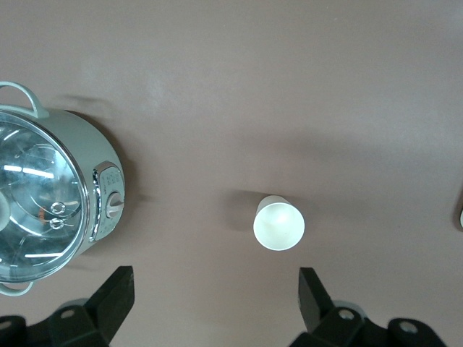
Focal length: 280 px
Exercise: find the lateral displacement from the fingertips to the cup at pixel (x=278, y=222). I need it in inches.
=> 3.1 to the right
How much farther forward along the gripper's pointing direction is the cup at pixel (x=278, y=222) than the fingertips (inches)? Leave out the unit.
=> 10.6
